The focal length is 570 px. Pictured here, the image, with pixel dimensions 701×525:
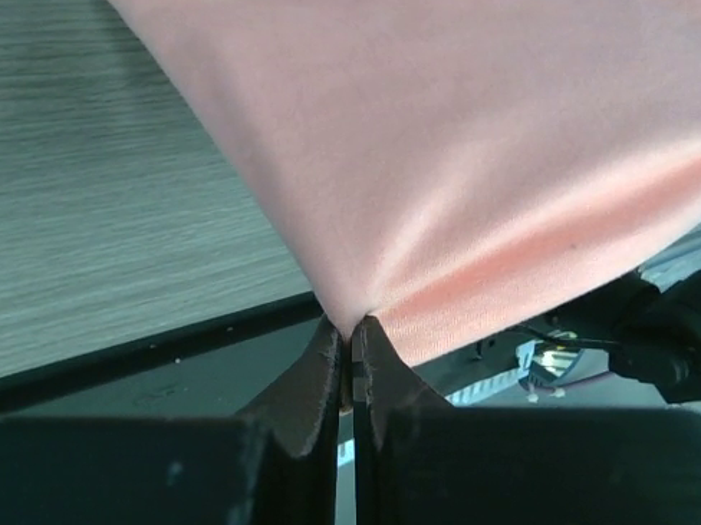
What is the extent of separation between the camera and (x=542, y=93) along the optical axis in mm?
182

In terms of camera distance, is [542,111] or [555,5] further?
[555,5]

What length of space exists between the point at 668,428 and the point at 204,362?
0.288 m

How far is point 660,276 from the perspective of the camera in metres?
0.540

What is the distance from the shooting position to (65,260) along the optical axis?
248 mm

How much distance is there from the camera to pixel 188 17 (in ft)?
0.595

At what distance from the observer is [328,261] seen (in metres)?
0.137

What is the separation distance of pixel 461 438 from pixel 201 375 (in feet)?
0.943

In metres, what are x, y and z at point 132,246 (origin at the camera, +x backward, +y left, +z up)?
(-0.261, 0.100, 0.008)

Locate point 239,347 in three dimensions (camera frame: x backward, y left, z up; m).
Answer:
(-0.311, 0.061, -0.047)

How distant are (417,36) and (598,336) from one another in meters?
0.302

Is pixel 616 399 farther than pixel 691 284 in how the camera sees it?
Yes

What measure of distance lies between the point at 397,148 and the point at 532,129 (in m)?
0.047

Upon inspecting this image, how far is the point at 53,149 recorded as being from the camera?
0.229m

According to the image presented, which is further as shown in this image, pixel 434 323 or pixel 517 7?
pixel 517 7

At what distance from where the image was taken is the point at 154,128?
0.246 m

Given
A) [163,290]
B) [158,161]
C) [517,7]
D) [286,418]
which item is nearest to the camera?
[286,418]

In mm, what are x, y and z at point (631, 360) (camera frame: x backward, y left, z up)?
(-375, -190, -66)

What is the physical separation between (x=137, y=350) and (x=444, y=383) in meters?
0.233

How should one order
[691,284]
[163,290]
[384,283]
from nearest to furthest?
1. [384,283]
2. [163,290]
3. [691,284]

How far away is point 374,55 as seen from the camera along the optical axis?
178 millimetres

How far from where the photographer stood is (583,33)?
0.201 metres

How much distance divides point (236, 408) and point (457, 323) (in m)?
0.202
